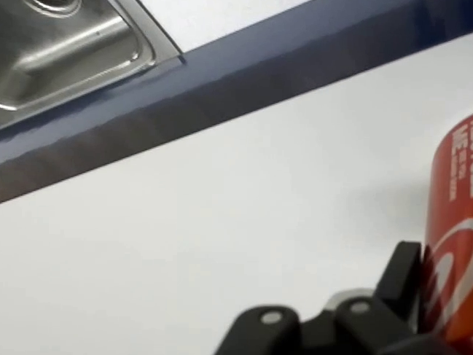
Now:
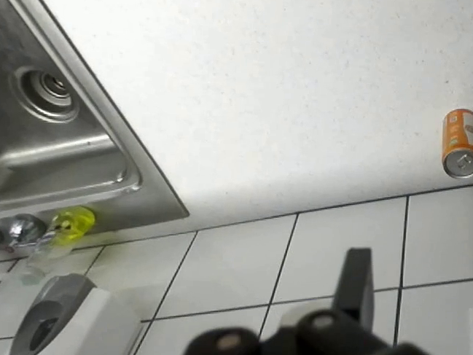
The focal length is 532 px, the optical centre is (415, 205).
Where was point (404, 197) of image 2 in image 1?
hidden
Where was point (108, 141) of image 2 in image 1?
[116, 24]
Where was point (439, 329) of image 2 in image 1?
hidden
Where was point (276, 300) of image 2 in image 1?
hidden
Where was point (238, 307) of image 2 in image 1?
hidden
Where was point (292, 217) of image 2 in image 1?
hidden
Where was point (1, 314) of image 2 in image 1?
hidden
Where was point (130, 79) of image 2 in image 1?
out of view
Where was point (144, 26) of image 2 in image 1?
out of view
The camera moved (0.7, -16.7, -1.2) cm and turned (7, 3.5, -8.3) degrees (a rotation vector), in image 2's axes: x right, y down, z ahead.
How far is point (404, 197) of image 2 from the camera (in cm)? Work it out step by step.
In image 1: hidden, so can't triangulate
Estimated depth ≈ 91.0 cm
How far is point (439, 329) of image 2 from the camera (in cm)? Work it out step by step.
In image 1: hidden, so can't triangulate
Estimated depth ≈ 68.4 cm
